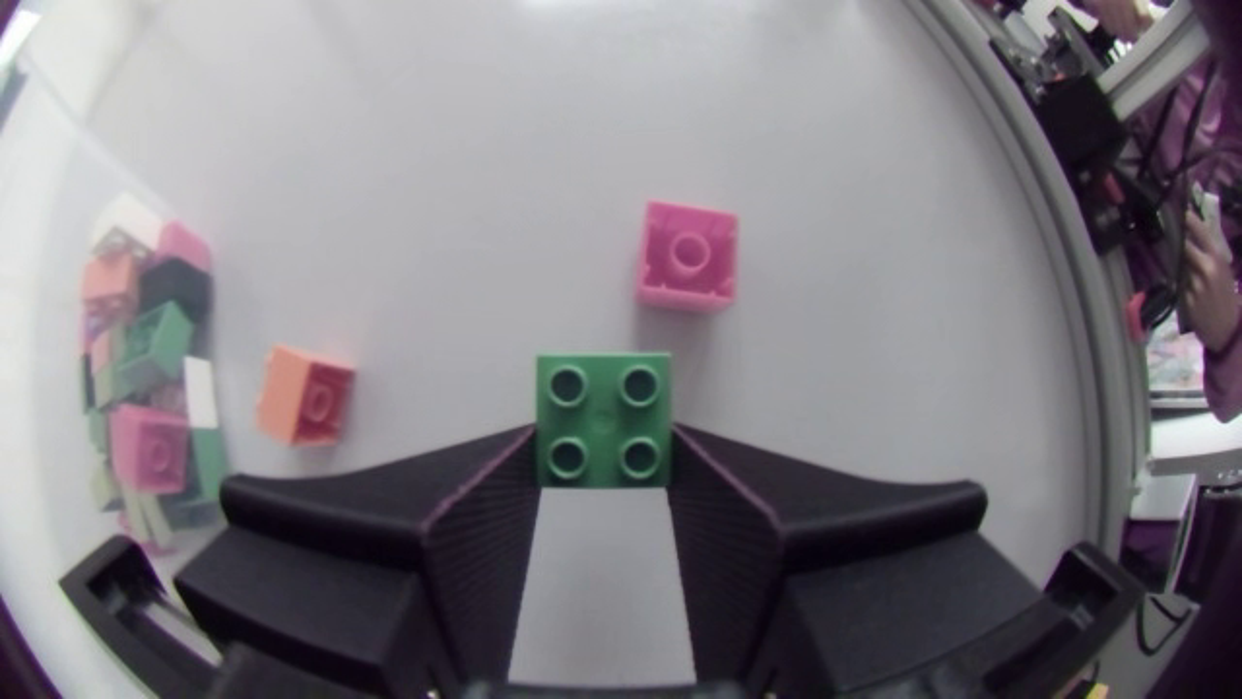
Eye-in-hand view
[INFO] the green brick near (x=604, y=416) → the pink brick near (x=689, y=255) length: 2.8 inches
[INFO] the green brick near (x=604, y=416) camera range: 3.7 inches
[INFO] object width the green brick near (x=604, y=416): 1.2 inches
